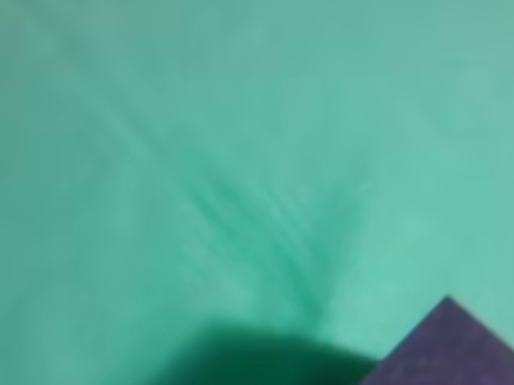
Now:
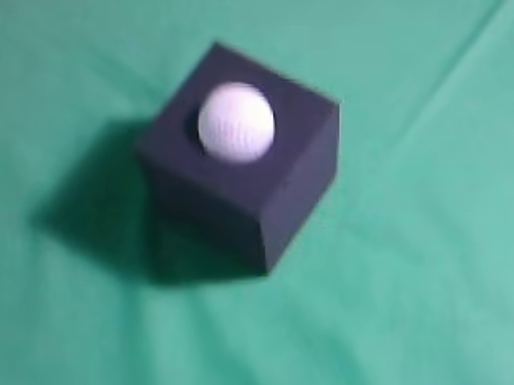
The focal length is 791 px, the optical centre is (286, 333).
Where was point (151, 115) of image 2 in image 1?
[271, 315]
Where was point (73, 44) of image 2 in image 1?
[163, 154]
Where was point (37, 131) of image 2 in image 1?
[72, 313]
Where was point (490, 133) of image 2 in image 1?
out of view
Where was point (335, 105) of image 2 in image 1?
out of view
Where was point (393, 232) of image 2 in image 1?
out of view
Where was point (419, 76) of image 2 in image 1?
out of view
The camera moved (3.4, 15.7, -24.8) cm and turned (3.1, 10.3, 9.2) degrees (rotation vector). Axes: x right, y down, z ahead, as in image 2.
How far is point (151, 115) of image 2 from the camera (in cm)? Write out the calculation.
Match in image 1: (271, 315)
Lens distortion: small
Corrected for the turn = (271, 315) rotated by (-3.1, -10.3, -9.2) degrees = (128, 372)
Disparity in y = 372 - 115 = 257 px
Pixels from centre = 372 - 333 = 39 px
Depth = (focal length · move down - pixels from centre · move ahead) / disparity = (791 · 15.7 - 39 · (-24.8)) / 257 = (12418.7 - (-967.2)) / 257 = 13385.9 / 257 = 52.1 cm
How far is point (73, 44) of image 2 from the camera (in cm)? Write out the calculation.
Match in image 1: (163, 154)
Lens distortion: small
Corrected for the turn = (163, 154) rotated by (-3.1, -10.3, -9.2) degrees = (-11, 225)
Disparity in y = 225 - 44 = 181 px
Pixels from centre = 225 - 333 = -108 px
Depth = (focal length · move down - pixels from centre · move ahead) / disparity = (791 · 15.7 - (-108) · (-24.8)) / 181 = (12418.7 - 2678.4) / 181 = 9740.3 / 181 = 53.8 cm
